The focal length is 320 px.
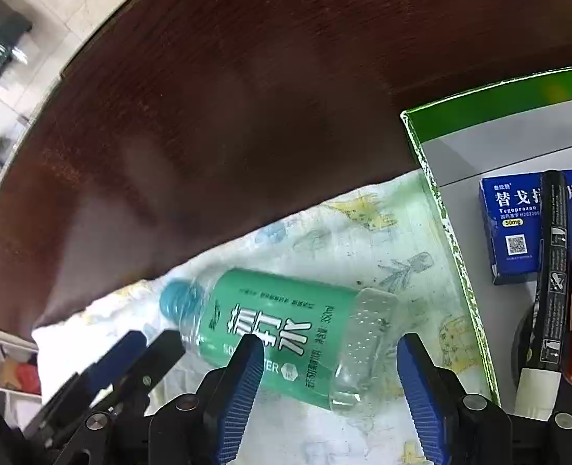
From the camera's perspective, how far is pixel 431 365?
0.09m

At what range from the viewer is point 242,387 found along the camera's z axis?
0.09 meters

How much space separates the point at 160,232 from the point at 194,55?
118 millimetres

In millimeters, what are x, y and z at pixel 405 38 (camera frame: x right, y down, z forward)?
(42, -76, 101)

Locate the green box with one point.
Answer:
[442,225]

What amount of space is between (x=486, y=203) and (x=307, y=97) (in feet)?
0.33

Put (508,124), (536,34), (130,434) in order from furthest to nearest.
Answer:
(508,124) → (536,34) → (130,434)

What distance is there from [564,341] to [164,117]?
0.19 m

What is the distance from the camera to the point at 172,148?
14.0 cm

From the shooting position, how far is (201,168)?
0.15m

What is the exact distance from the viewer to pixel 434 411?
6.6 centimetres

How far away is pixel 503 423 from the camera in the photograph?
54mm

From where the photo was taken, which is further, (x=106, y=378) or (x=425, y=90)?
(x=106, y=378)

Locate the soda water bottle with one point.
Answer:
[281,335]

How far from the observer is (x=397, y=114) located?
0.13 meters

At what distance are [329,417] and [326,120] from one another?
0.491 ft

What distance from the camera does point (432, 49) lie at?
4.08 inches

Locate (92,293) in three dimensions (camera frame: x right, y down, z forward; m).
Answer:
(-0.179, 0.050, 0.251)

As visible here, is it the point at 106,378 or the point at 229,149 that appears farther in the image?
the point at 106,378
